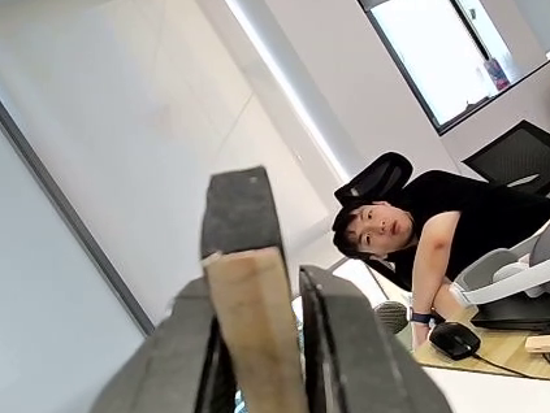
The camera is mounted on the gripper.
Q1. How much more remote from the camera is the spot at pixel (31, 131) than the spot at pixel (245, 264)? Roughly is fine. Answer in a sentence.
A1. It's 1.4 m farther away.

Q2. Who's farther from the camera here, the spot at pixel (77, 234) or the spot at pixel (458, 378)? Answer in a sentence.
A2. The spot at pixel (77, 234) is further away.

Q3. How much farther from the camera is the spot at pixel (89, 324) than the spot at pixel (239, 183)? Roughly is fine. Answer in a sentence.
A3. That's about 1.2 m.

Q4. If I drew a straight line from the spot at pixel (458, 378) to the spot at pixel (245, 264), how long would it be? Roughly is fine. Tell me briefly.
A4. roughly 0.6 m

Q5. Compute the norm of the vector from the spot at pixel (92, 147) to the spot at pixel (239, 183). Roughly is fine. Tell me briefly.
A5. Straight line: 1.6 m.

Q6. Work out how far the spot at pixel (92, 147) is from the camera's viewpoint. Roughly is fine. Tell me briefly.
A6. 1.5 m or so.

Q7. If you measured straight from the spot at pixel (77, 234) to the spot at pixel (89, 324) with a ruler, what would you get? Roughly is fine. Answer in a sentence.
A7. It's about 0.3 m.

